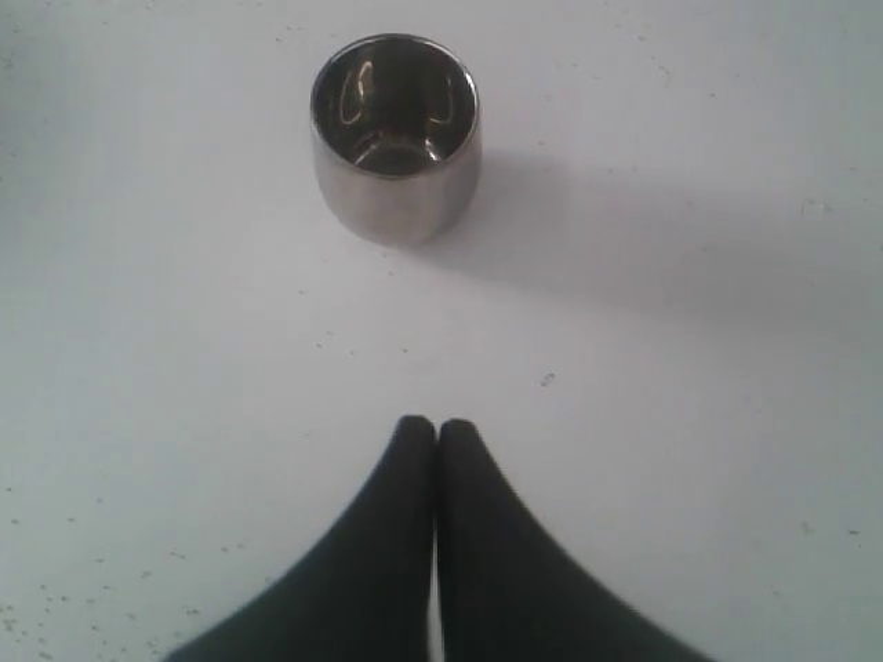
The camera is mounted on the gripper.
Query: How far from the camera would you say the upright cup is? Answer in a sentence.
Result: The upright cup has a depth from the camera of 345 millimetres.
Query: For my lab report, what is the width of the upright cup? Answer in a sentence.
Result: The physical width of the upright cup comes out to 69 millimetres.
